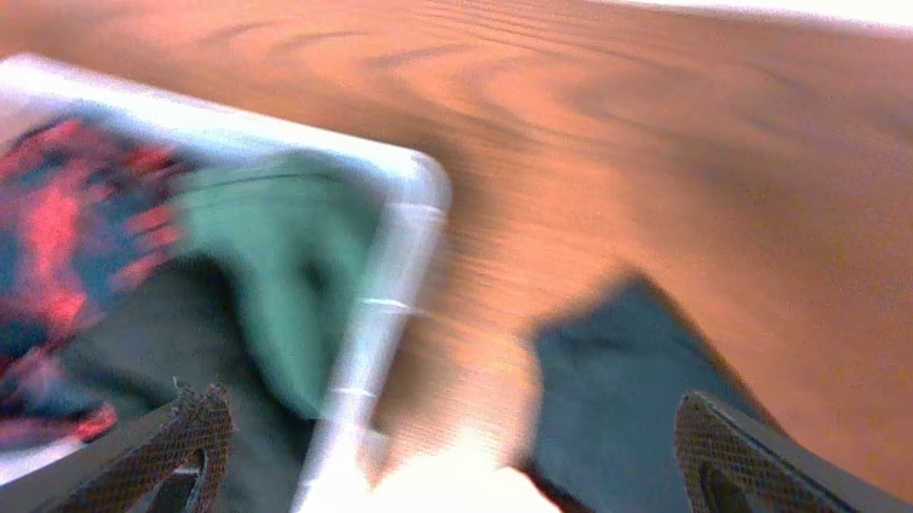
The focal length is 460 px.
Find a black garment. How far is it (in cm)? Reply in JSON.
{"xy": [622, 356], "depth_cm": 33.0}
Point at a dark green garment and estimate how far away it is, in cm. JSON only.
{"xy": [280, 221], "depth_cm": 27.3}
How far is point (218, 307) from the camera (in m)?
0.275
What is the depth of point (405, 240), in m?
0.271
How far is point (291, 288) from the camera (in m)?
0.269
